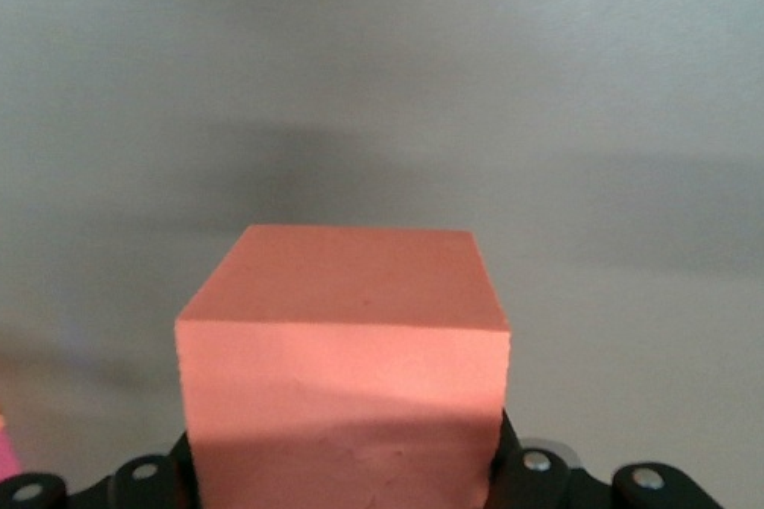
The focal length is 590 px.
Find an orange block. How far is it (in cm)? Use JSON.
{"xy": [342, 350], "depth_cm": 10.6}
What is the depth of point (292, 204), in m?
0.323
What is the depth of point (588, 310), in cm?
32.7
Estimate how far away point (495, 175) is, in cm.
30.5
